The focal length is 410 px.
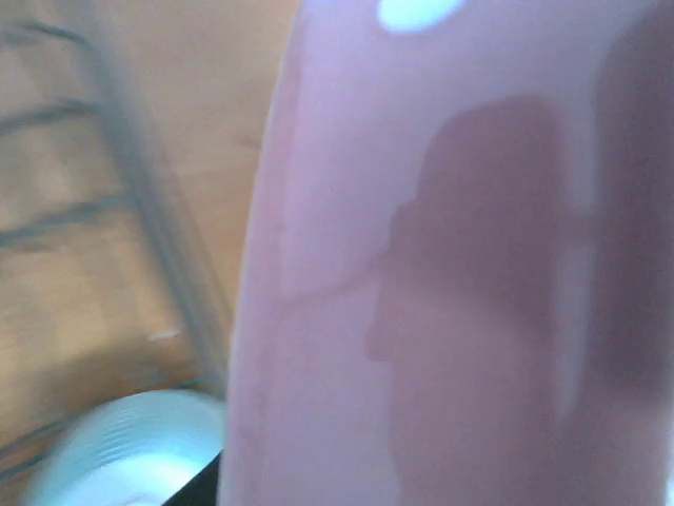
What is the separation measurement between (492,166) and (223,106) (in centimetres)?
18.2

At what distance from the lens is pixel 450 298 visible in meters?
0.143

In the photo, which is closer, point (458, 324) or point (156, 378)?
point (458, 324)

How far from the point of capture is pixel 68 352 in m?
0.226

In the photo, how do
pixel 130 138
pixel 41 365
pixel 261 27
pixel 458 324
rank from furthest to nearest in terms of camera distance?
pixel 261 27, pixel 130 138, pixel 41 365, pixel 458 324

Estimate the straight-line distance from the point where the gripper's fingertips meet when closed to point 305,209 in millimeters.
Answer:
72

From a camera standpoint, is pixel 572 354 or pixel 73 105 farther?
pixel 73 105

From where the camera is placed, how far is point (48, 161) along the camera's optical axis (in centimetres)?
23.3

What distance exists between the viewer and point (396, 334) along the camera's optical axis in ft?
0.464

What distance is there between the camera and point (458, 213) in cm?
14.5

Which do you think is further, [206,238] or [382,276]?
[206,238]

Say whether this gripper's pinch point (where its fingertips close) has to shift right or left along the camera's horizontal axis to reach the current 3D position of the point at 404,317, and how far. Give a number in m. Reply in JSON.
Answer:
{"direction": "right", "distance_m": 0.023}

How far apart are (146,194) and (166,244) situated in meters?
0.032

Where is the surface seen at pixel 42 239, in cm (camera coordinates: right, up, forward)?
(-16.3, 0.8, 22.8)

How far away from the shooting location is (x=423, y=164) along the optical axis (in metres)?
0.146

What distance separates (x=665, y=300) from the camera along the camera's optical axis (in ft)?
0.479

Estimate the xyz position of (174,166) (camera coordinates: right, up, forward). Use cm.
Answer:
(-9.7, 5.4, 25.0)

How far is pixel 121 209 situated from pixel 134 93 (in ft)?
0.236

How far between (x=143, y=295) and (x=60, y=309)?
0.044m

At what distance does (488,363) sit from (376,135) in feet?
0.292

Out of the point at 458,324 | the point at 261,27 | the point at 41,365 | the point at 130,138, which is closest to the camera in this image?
the point at 458,324

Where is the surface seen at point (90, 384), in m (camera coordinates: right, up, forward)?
(-0.136, -0.072, 0.227)

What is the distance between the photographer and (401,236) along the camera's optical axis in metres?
0.144

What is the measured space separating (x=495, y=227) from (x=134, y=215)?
0.656 feet

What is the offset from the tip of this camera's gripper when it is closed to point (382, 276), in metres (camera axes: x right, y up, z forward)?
(0.016, 0.027, 0.048)

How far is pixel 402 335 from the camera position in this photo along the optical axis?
141 mm

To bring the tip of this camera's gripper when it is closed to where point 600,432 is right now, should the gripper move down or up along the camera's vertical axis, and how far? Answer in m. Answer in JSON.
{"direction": "down", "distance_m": 0.029}
